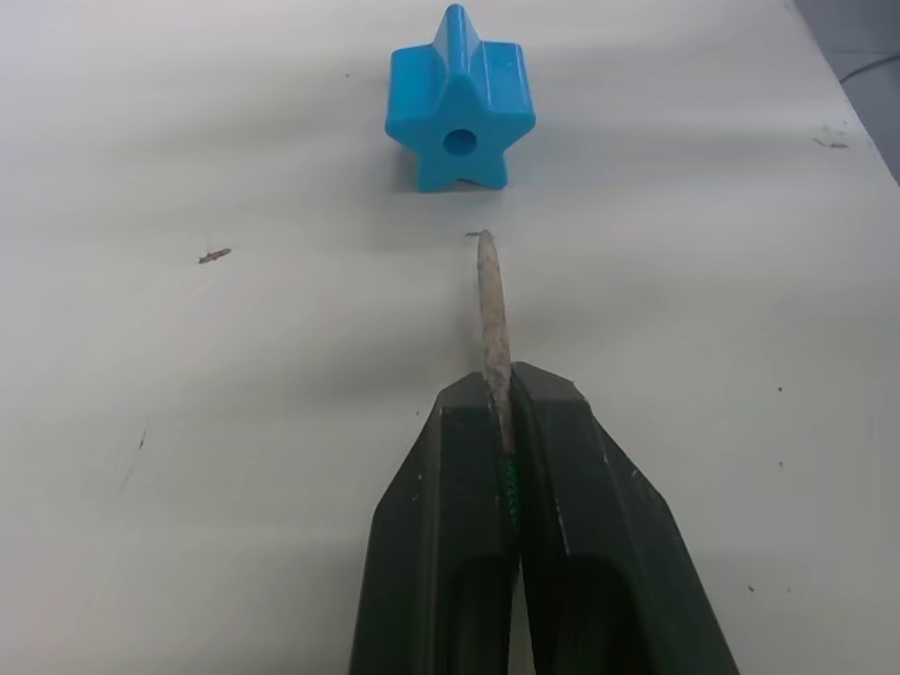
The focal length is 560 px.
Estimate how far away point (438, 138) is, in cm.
12.6
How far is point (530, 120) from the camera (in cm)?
12.2
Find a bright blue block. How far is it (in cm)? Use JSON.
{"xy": [460, 106], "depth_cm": 11.9}
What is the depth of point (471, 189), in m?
0.140
